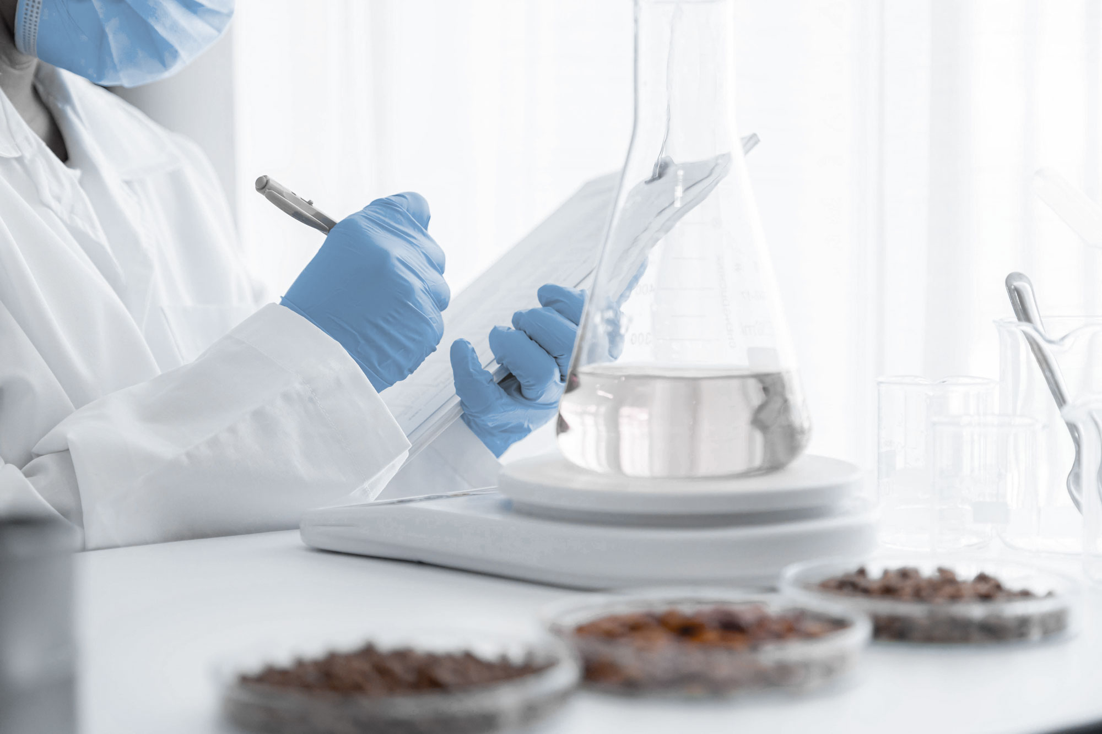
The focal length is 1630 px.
What's the overall length of the petri dish at [706, 658] (mm)?
99 millimetres
To grasp the blue nitrile glove at [377, 287], what opening width is needed (mm)?
105 millimetres
Which is the far one, the metal spoon or the petri dish at [706, 658]?
the metal spoon
If you measured straight from the blue nitrile glove at [377, 287] to the metal spoon at [1043, 360] with a ruler, what would you get (mm)?
369 millimetres
